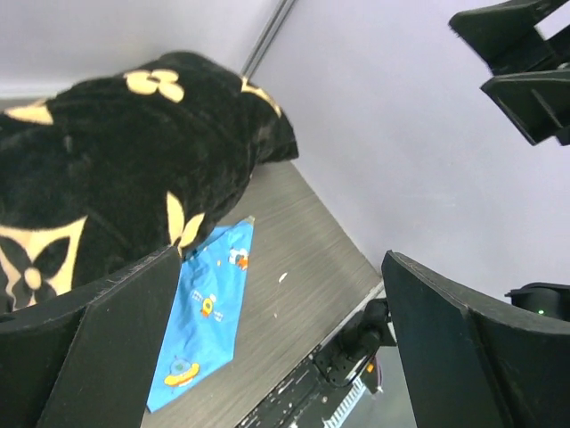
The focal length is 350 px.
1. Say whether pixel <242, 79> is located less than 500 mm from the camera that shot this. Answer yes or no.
No
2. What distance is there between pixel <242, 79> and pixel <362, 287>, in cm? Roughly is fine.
56 cm
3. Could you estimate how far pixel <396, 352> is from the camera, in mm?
809 mm
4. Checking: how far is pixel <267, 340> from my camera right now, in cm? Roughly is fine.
65 cm
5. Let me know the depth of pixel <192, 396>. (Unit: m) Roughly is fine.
0.53 m
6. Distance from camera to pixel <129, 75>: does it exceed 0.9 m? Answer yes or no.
No
